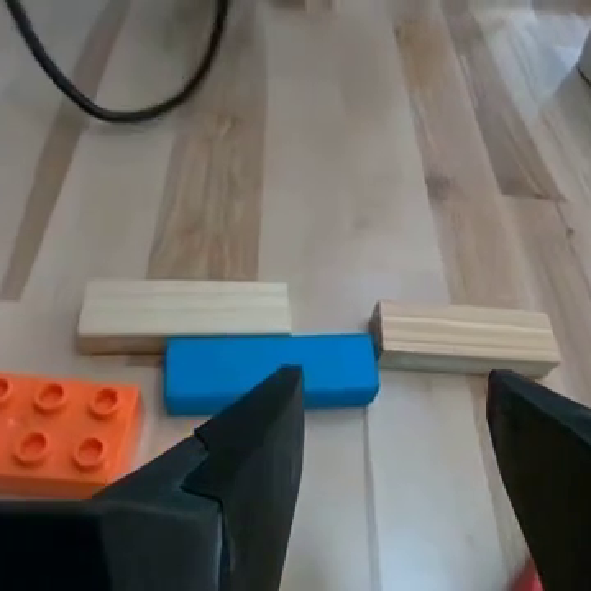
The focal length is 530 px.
Say the orange brick at pixel (30, 435) is blown leftward. Does it drift toward the middle or the edge of the image? -> The edge.
Placing a thin print of this photo face up on a lightbox and looking down, which side would the orange brick at pixel (30, 435) appear on: left or right? -> Left.
